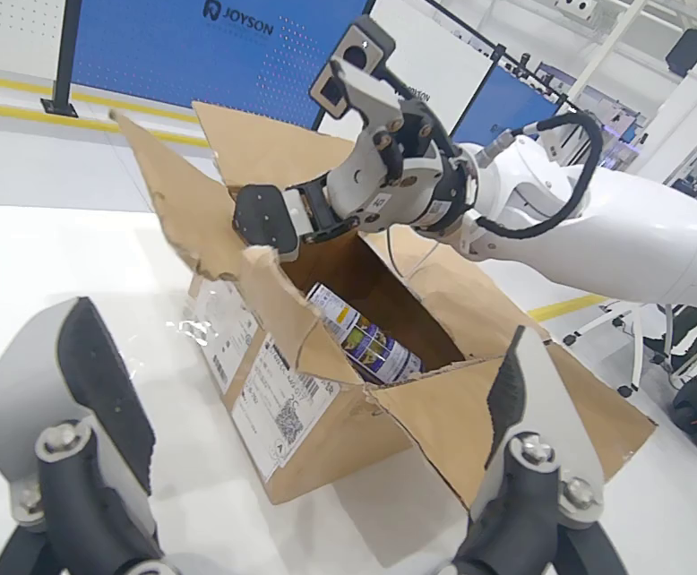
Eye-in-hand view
Operator: how far away is the point at <129, 94> from the camera in this shot
Robot: about 81.5 inches
Operator: Could you estimate how far the printed bottle near <365, 341> is from the camera?
Robot: about 18.4 inches
Operator: Give me the depth of the box near <299, 411>.
Robot: about 12.3 inches
Operator: Can you tell me which is farther away, the point at <131, 469> or the point at <228, 484>?
Robot: the point at <228, 484>
Operator: Say which is more distant from the camera: the point at <273, 19> or the point at <97, 253>.
Robot: the point at <273, 19>
